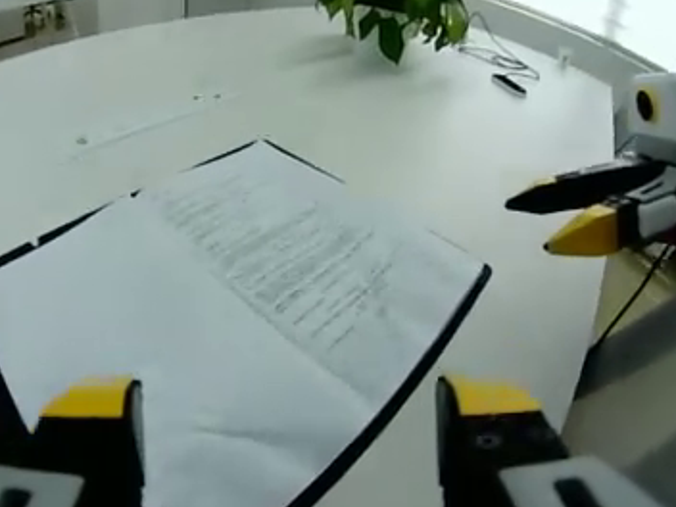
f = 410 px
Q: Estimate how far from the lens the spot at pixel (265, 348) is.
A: 0.274 m
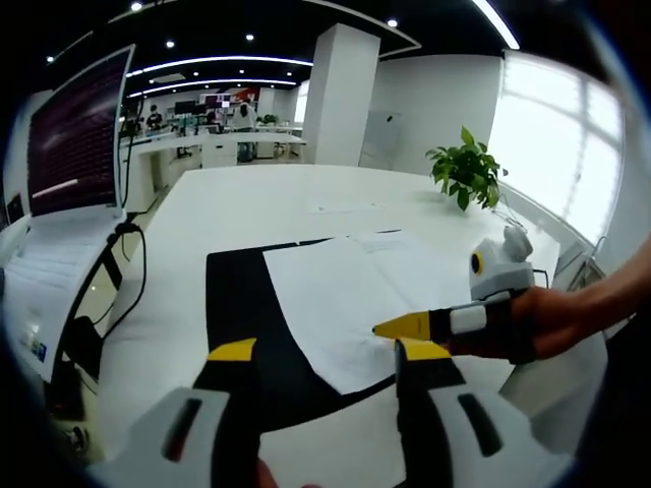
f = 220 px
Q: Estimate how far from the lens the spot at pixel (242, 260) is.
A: 0.370 m
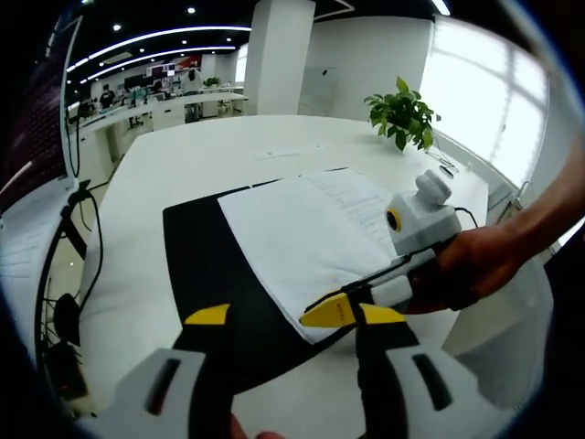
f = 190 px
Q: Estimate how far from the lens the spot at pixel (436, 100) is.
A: 1.570 m
